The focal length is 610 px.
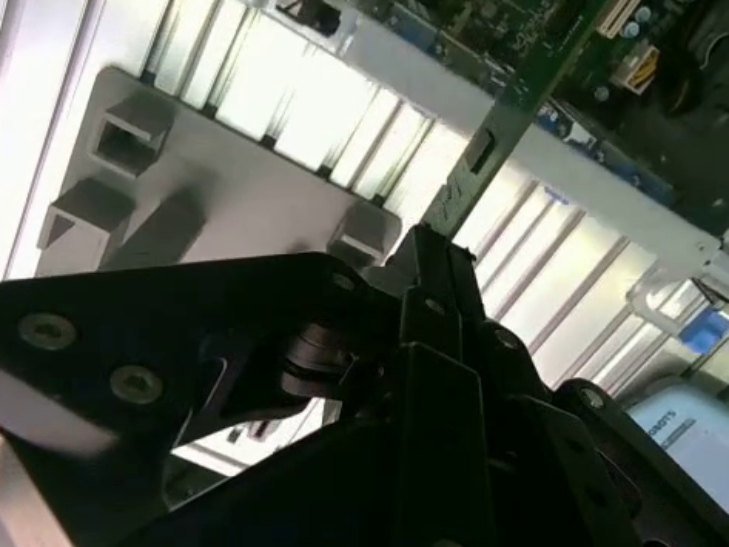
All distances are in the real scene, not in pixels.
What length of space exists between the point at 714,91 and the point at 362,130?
195 millimetres

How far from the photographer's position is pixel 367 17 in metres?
0.196

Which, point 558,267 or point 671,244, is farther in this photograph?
point 558,267

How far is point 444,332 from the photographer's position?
0.381 ft

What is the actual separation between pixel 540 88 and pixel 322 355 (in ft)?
0.319

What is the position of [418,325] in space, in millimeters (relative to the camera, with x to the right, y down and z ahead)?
(10, 10, 113)

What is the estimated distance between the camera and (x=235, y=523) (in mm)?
65

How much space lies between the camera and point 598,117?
13.90 inches

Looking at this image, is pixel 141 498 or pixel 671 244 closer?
pixel 141 498

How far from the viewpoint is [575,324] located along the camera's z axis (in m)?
0.444

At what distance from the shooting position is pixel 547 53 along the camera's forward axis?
166 millimetres

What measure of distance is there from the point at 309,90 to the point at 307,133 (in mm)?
26

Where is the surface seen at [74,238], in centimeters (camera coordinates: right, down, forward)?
(-19.5, -2.4, 42.0)

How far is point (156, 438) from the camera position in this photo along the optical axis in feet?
0.230

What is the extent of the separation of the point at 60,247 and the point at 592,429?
0.402 meters

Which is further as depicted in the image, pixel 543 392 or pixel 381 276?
pixel 381 276

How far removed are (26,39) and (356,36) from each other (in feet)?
0.875

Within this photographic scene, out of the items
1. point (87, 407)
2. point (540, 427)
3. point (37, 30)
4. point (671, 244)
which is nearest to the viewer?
point (87, 407)

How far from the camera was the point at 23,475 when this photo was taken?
0.224 ft

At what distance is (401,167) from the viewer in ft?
1.295

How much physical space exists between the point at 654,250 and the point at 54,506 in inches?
8.61

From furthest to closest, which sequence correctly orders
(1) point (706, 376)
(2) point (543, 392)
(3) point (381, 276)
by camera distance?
(1) point (706, 376)
(3) point (381, 276)
(2) point (543, 392)

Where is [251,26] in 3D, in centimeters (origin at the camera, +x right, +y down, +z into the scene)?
(-6.4, -14.2, 36.0)
